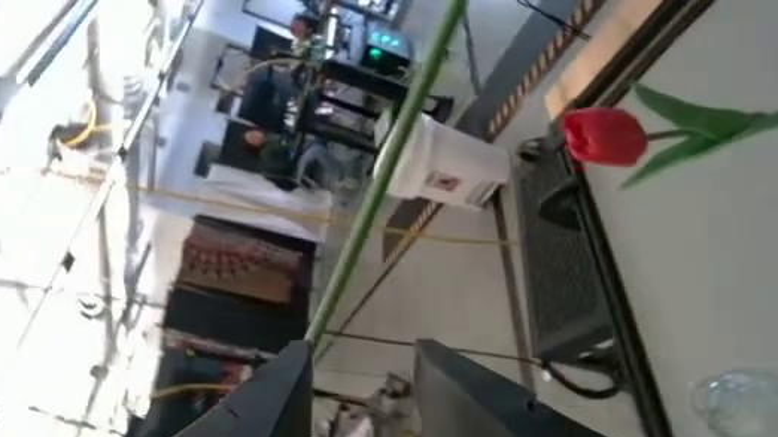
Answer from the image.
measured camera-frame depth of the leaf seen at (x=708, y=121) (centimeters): 27
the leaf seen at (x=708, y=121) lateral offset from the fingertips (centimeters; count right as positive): 21
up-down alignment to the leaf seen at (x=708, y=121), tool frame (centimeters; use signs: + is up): 4
